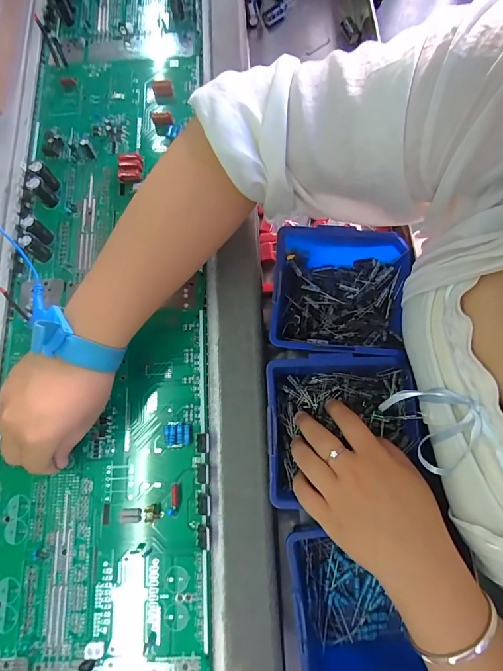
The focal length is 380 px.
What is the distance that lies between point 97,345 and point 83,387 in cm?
3.2

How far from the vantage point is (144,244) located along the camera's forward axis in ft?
0.917

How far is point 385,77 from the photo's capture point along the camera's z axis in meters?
0.210

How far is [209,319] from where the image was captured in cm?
35.0

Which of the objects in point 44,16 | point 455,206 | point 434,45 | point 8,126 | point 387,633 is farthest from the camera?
point 44,16

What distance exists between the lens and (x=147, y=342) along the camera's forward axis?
346mm

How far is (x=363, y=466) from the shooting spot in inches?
10.42

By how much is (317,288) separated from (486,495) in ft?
0.719

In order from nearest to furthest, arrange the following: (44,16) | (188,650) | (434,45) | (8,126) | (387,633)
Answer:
(434,45)
(188,650)
(387,633)
(8,126)
(44,16)

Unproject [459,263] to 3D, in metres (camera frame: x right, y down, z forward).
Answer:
(0.135, -0.047, 0.244)

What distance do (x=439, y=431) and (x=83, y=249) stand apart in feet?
1.167

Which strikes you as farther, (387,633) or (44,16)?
(44,16)

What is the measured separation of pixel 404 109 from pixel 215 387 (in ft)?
0.773

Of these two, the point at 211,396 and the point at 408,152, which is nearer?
the point at 408,152

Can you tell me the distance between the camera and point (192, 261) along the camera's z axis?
0.293 m

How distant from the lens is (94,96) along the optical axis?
0.427m

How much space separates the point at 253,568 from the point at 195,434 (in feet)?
0.361

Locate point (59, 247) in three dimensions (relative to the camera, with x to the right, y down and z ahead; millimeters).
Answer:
(-192, -88, 377)

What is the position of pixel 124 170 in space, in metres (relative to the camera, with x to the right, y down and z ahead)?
(-0.130, -0.169, 0.386)

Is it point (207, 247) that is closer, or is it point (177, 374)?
point (207, 247)

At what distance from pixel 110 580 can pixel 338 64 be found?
40.0 centimetres

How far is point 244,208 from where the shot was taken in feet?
0.919

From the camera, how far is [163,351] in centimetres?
34.3
